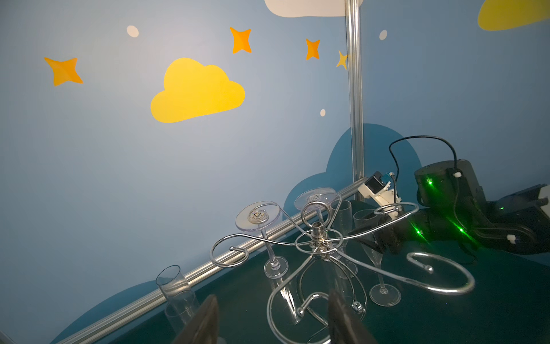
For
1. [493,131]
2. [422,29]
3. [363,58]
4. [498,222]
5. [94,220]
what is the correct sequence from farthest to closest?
[363,58] > [422,29] > [493,131] > [94,220] > [498,222]

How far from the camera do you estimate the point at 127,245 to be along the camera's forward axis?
51.1cm

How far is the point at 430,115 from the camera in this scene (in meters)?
0.599

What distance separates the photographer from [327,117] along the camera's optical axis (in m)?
0.737

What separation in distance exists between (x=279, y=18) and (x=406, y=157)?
606 mm

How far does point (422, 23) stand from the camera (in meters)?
0.543

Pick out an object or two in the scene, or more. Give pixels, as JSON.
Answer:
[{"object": "wine glass rack", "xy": [316, 235]}, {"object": "clear flute", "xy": [175, 286]}]

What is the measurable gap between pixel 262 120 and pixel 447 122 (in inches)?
21.77

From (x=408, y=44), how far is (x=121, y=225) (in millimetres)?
944

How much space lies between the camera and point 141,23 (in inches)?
16.38

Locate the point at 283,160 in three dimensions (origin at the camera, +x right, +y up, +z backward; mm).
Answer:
(47, 103, -687)

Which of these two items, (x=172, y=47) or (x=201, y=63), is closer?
(x=172, y=47)

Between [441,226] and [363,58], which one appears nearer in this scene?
[441,226]

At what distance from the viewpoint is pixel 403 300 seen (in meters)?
0.471

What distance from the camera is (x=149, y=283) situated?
0.559 metres

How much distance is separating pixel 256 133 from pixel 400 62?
0.508 metres

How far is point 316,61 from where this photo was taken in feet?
2.142

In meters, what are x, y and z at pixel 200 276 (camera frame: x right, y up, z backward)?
(-0.213, -0.239, -0.587)
